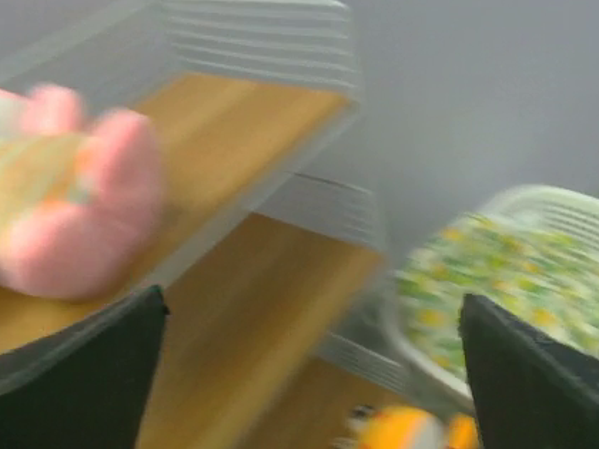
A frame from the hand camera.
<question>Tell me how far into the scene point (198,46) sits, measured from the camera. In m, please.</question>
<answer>0.492 meters</answer>
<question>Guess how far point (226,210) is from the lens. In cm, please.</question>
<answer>34.8 centimeters</answer>
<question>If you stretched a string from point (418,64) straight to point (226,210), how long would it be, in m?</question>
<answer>0.402 meters</answer>
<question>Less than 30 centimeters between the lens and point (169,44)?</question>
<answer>nope</answer>
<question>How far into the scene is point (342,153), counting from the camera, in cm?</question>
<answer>68.8 centimeters</answer>
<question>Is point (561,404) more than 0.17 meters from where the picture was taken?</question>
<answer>nope</answer>
